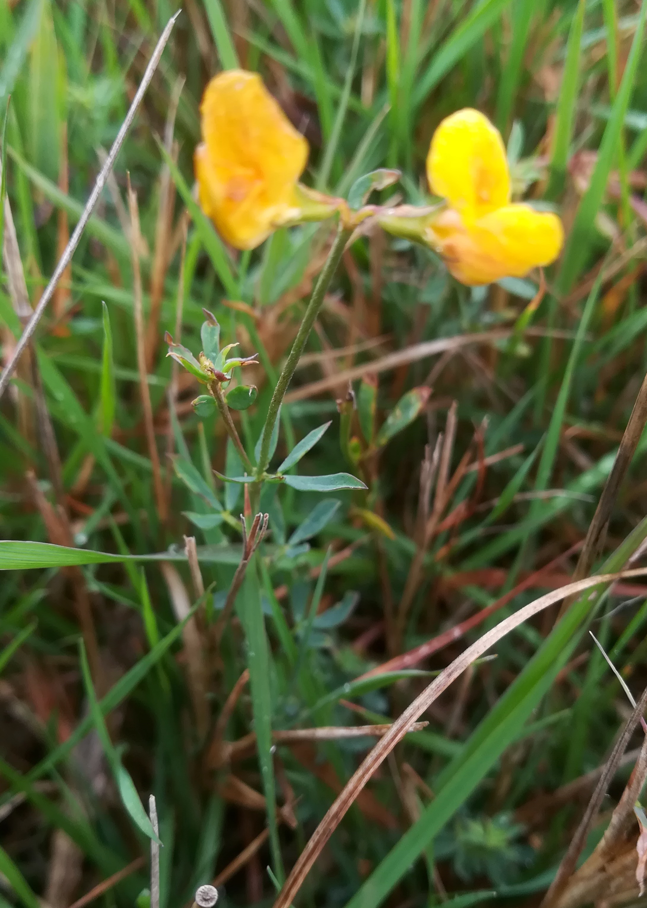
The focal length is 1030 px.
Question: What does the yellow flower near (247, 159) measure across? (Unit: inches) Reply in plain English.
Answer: Width-wise, the yellow flower near (247, 159) comes in at 0.4 in.

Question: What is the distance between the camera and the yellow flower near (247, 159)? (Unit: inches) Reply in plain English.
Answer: The yellow flower near (247, 159) is at a depth of 3.6 in.

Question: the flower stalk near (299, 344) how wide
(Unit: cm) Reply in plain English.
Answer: In reality, the flower stalk near (299, 344) is 0.1 cm wide.

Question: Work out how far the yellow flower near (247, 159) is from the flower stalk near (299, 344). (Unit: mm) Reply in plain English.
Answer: The yellow flower near (247, 159) and the flower stalk near (299, 344) sit about 18 mm from each other.

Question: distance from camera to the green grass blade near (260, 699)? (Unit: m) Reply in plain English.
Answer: Relative to the camera, the green grass blade near (260, 699) sits at a depth of 0.102 m.

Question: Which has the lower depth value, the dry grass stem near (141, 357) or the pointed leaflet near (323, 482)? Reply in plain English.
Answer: Of the dry grass stem near (141, 357) and the pointed leaflet near (323, 482), nearest the camera position is the pointed leaflet.

